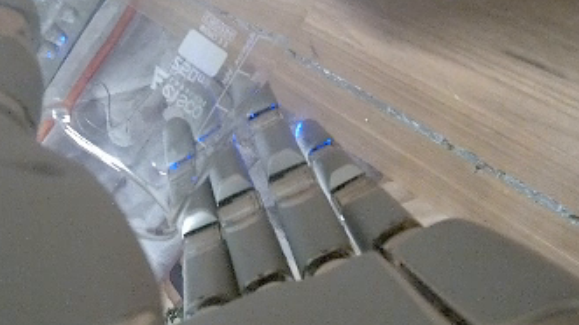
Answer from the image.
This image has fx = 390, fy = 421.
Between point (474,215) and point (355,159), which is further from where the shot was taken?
point (355,159)
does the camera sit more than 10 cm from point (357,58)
yep
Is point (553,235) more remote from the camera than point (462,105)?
yep
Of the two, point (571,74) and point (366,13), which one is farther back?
point (366,13)
